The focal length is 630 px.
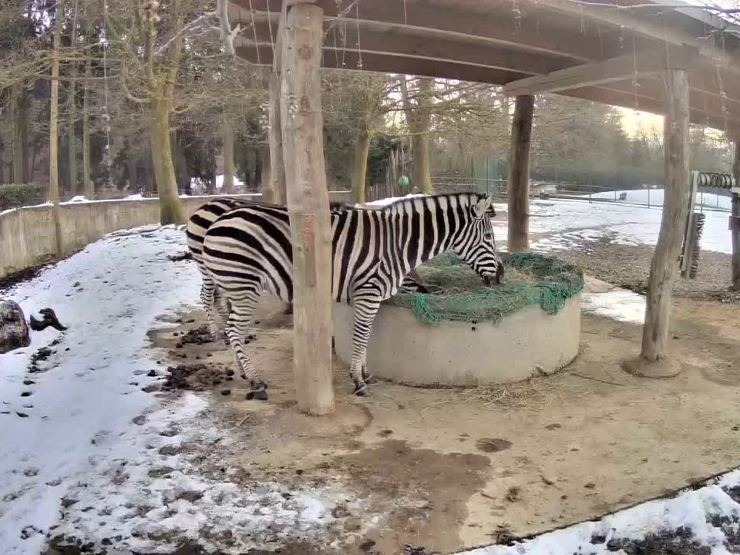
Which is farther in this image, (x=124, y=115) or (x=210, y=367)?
(x=124, y=115)

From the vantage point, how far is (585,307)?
8837 mm

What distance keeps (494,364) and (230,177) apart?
1874cm

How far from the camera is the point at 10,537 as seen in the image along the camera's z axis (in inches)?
136

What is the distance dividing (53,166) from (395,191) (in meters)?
10.7

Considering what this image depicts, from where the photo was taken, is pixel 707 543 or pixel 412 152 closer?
pixel 707 543

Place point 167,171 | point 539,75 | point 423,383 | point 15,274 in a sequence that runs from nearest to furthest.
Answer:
point 423,383
point 539,75
point 15,274
point 167,171

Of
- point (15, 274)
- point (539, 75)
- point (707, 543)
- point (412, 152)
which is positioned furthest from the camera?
point (412, 152)

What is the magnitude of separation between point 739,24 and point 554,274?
2917 millimetres

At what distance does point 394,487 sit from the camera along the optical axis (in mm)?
4013

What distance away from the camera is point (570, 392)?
5639mm

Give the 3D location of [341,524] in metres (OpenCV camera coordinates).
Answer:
(-0.16, 1.40, 3.57)

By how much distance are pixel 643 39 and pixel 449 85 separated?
10.8 m

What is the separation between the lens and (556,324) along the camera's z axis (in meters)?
6.16

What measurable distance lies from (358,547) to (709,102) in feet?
26.8

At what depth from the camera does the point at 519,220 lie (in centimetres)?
934

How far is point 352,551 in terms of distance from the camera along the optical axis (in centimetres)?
331

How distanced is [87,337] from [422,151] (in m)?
13.2

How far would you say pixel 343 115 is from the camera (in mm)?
17629

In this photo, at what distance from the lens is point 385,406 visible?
5427mm

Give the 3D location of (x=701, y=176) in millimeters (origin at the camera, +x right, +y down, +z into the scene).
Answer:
(4352, -1323, 8032)

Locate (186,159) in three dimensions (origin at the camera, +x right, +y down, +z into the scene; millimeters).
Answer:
(-8474, -5440, 29569)

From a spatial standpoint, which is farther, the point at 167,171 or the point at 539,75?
the point at 167,171
